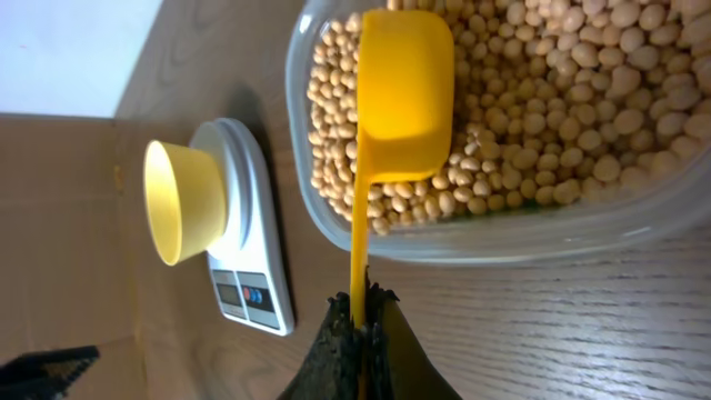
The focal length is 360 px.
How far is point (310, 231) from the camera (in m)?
0.31
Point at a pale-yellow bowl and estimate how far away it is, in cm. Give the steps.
Location: (183, 185)
Edges: (178, 145), (193, 254)
Size in pixels = √((193 - 178)² + (254 - 145)²) = 110 px
Actual size ≈ 10.0 cm
Distance from the camera = focal length · actual size / size in pixels = 360 · 10.0 / 110 = 32.7 cm
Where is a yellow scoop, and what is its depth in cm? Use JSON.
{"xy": [406, 60], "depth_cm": 11.3}
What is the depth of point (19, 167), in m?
0.87
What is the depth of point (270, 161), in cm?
34.6
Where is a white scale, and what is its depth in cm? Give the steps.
Location: (246, 253)
Edges: (221, 118), (257, 328)
Size in pixels = √((257 - 221)² + (328 - 118)²) = 213 px
Actual size ≈ 21.4 cm
Distance from the camera = focal length · actual size / size in pixels = 360 · 21.4 / 213 = 36.2 cm
